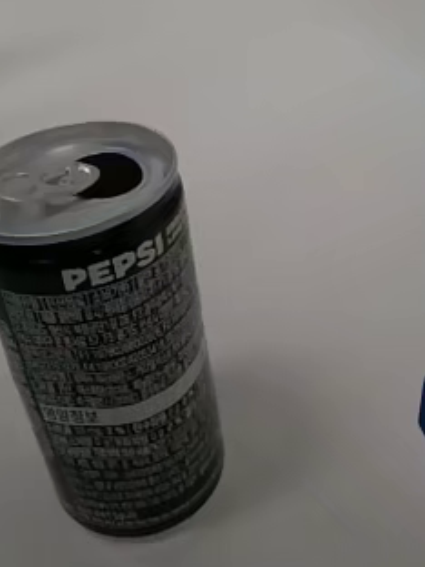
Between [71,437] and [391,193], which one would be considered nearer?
[71,437]

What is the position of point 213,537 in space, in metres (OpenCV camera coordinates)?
(0.000, 0.068, 0.204)

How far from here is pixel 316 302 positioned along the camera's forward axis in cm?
27.6

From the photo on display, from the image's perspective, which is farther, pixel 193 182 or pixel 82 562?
pixel 193 182

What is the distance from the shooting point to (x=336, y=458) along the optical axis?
22.0cm

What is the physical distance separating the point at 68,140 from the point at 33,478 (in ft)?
0.357

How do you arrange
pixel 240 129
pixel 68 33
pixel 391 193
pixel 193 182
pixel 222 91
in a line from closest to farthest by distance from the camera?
pixel 391 193 < pixel 193 182 < pixel 240 129 < pixel 222 91 < pixel 68 33

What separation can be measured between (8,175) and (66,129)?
2.3cm

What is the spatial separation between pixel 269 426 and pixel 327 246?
9.9 centimetres

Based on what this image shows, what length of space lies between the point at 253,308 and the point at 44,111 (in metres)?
0.245

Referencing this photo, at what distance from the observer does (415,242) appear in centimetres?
29.9

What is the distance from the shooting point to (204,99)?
17.25 inches

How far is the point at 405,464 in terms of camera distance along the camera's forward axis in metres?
0.217

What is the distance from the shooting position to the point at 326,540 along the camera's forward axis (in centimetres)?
20.0

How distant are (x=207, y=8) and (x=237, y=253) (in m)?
0.357

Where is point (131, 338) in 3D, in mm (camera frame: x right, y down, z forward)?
(-18, 12, 160)

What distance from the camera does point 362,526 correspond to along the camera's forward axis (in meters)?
0.203

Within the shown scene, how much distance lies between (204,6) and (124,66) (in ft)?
0.449

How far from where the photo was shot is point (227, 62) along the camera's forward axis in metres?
0.482

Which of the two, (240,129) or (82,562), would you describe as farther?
(240,129)

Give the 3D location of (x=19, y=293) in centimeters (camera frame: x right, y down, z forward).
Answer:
(-4.1, 0.2, 15.0)

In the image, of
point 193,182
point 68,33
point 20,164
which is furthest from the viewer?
point 68,33

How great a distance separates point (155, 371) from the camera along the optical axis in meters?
0.168
